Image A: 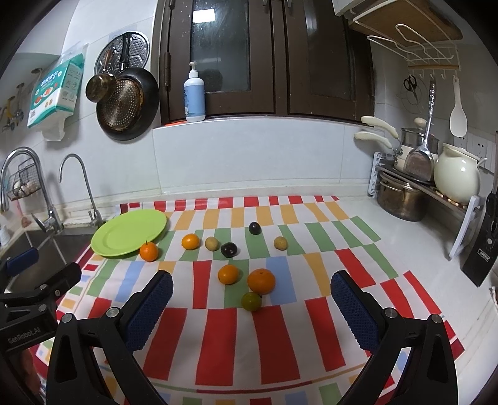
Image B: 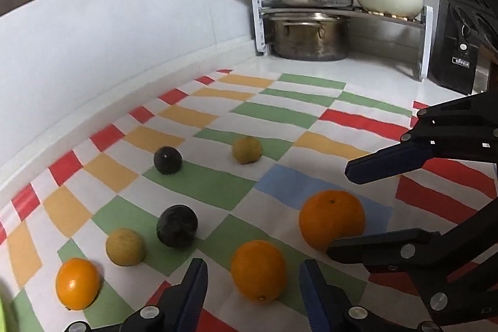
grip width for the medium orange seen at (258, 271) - 30 mm.
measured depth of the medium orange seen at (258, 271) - 126 mm.
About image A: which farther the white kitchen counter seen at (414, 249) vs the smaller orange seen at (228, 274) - The white kitchen counter.
